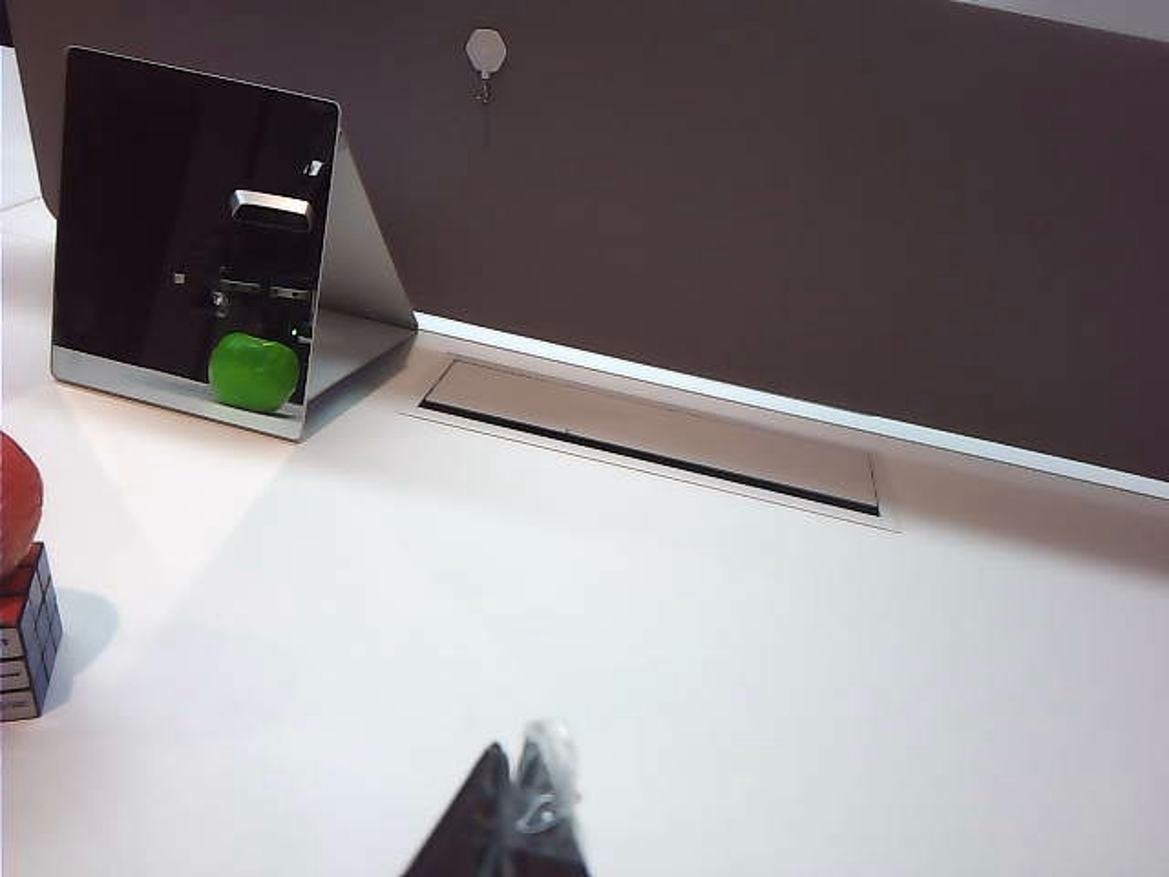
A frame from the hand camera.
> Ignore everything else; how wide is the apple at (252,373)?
2.6 inches
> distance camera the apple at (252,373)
22.9 inches
